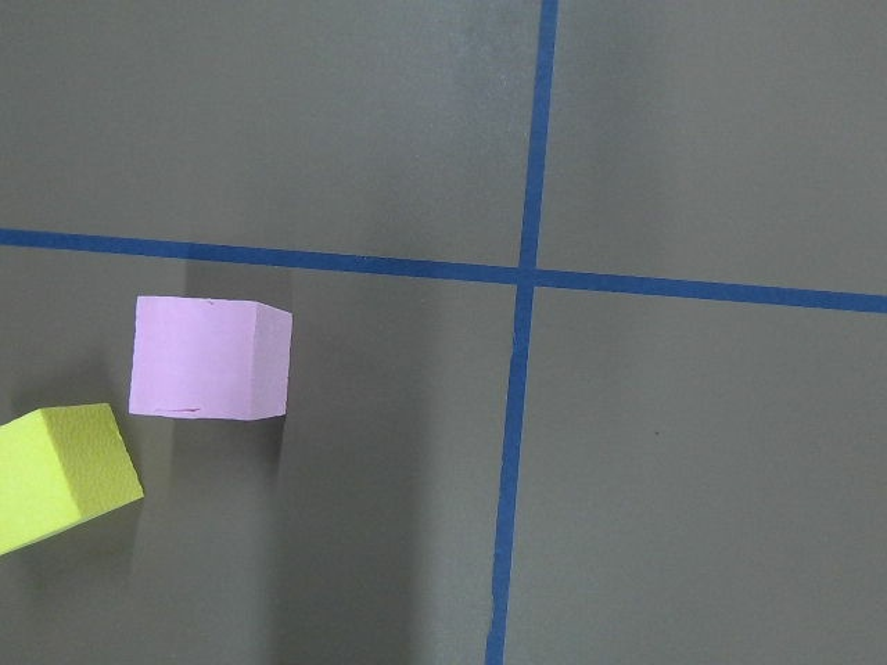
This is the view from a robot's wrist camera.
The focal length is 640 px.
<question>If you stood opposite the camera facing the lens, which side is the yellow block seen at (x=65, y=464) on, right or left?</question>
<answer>right</answer>
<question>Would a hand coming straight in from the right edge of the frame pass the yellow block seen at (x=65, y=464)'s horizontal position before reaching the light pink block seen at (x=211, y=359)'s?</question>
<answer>no</answer>
